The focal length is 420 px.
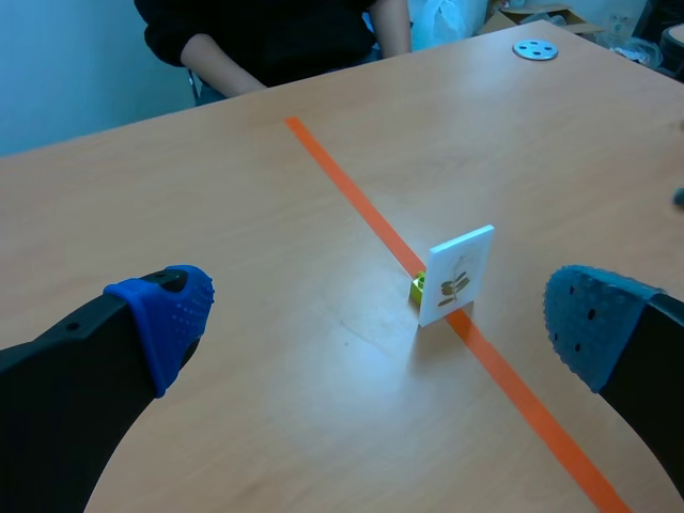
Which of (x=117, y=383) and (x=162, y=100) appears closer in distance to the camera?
(x=117, y=383)

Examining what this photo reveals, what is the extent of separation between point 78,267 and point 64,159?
19.7 cm

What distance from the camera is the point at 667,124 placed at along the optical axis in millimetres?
589

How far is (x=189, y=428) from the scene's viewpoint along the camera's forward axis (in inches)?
12.56

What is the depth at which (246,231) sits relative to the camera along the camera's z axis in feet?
1.478

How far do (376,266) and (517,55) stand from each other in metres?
0.553

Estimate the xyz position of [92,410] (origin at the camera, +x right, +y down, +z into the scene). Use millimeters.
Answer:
(-47, 27, 77)

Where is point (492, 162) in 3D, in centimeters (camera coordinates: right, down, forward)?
(18.5, -12.9, 53.0)

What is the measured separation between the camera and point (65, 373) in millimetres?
70

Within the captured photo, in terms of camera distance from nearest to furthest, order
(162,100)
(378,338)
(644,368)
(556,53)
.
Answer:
(644,368), (378,338), (556,53), (162,100)

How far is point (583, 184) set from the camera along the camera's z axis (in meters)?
0.504

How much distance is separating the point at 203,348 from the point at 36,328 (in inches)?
6.20

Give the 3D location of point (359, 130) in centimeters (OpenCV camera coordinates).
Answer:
(1.8, -18.3, 57.3)

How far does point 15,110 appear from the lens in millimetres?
818

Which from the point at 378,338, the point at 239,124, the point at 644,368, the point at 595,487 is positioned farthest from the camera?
the point at 239,124

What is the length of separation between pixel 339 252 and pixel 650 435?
1.175ft

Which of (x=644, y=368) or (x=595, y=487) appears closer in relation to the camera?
(x=644, y=368)

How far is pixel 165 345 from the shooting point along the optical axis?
0.095 meters

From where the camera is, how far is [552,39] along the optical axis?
77.3 centimetres

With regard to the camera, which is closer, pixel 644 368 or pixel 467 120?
pixel 644 368

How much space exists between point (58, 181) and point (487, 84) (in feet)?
2.036

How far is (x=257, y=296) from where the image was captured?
0.397 meters

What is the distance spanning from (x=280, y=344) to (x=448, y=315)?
6.02 inches
